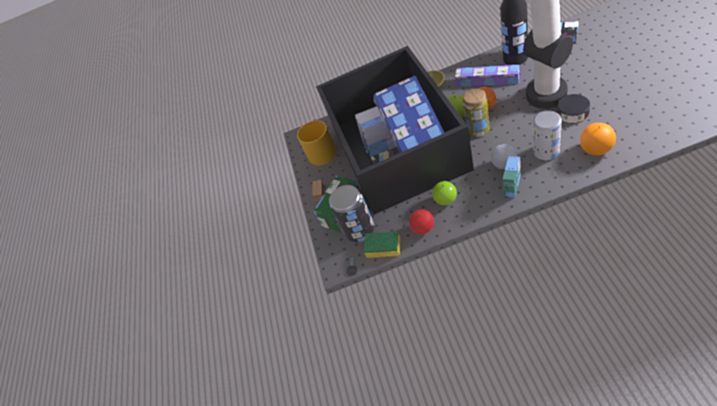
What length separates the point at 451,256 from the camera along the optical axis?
7.405 feet

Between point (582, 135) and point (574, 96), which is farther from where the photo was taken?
point (574, 96)

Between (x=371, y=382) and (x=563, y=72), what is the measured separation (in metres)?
1.32

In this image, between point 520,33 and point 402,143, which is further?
point 520,33

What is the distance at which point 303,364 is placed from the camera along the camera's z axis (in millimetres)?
2139

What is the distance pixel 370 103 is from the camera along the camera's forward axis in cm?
162.5

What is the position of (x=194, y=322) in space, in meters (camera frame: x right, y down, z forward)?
(-0.767, 0.561, 2.410)

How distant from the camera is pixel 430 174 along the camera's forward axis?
1.36m

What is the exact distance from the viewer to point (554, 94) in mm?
1441

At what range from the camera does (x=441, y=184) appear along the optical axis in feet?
4.36

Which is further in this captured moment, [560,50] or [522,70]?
[522,70]

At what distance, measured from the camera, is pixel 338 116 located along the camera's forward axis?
1.62 meters

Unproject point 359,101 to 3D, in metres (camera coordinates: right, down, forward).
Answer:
(0.004, -0.316, 1.606)

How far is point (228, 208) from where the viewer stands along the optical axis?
279.9cm

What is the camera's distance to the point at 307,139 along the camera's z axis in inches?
62.27

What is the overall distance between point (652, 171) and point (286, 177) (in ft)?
5.83

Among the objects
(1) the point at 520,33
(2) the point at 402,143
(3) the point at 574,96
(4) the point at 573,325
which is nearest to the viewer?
(2) the point at 402,143

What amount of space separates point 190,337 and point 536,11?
6.464 ft

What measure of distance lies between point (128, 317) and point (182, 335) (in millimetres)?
353

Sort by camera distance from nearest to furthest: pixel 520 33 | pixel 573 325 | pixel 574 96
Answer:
pixel 574 96 < pixel 520 33 < pixel 573 325

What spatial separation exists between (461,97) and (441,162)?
0.26 metres

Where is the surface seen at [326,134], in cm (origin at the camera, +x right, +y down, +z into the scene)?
(-9.3, -20.0, 151.0)

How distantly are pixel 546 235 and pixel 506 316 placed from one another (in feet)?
1.35
